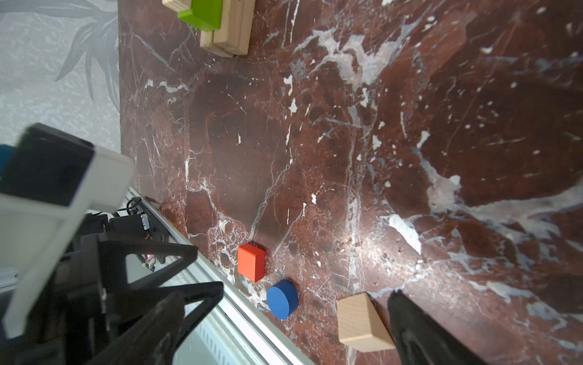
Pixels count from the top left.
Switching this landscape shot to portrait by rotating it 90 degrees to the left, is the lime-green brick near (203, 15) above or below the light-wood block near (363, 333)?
below
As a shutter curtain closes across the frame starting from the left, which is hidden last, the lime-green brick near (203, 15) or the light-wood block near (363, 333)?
the light-wood block
